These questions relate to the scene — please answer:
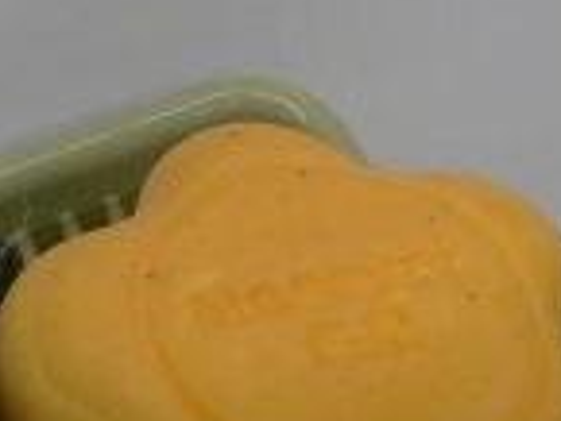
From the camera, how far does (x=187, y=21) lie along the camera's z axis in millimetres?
198

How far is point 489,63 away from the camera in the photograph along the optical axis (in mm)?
199

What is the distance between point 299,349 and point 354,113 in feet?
0.413

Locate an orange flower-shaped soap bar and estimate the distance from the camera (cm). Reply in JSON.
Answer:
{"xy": [319, 415], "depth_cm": 6.6}

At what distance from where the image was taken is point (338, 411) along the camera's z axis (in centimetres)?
6.6

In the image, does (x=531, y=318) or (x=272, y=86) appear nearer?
(x=531, y=318)

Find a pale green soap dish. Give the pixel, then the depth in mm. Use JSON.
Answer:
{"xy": [13, 198], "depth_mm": 142}

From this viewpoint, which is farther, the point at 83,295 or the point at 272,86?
the point at 272,86

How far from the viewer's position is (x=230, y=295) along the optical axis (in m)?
0.072

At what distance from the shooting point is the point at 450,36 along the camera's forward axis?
0.202 meters

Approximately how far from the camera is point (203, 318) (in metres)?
0.071

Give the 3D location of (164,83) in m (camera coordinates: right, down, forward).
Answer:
(-0.027, -0.029, 0.190)

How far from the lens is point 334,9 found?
0.203 meters

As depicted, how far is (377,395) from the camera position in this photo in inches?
2.66

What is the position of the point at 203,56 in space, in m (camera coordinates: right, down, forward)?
(-0.018, -0.035, 0.194)

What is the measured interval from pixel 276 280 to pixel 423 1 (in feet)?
0.484

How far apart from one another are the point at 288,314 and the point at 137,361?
13mm
